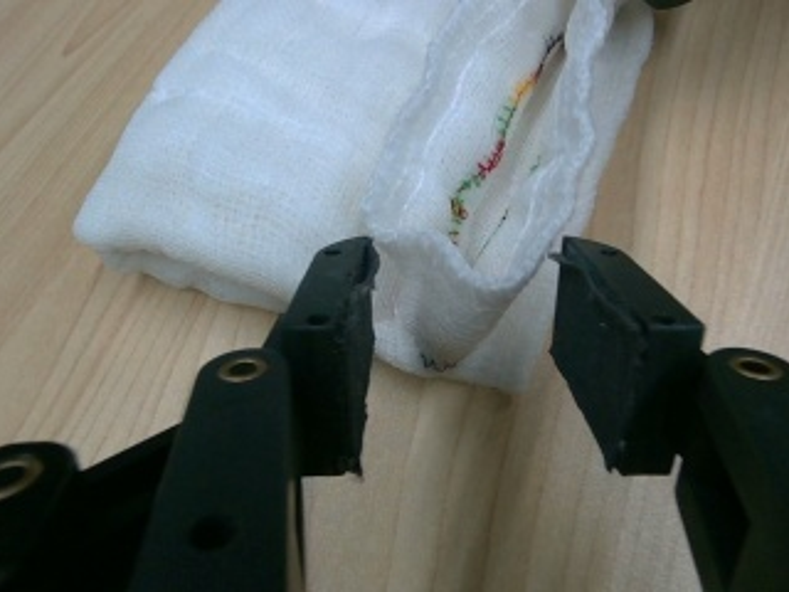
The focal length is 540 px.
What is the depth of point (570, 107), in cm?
11.5
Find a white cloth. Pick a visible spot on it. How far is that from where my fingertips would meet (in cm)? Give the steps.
Where the fingertips would meet: at (476, 305), depth ≈ 11.2 cm
White cloth: at (405, 122), depth ≈ 12.8 cm
Ahead = object depth - fingertip depth = 12.8 - 11.2 = 1.6 cm
Right of the fingertips ≈ -1.6 cm
Down from the fingertips ≈ -4.4 cm
Total distance = √(ahead² + right² + down²) = √(1.6² + (-1.6)² + (-4.4)²) = 4.9 cm
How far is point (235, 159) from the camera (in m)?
0.133
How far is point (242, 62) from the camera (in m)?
0.149
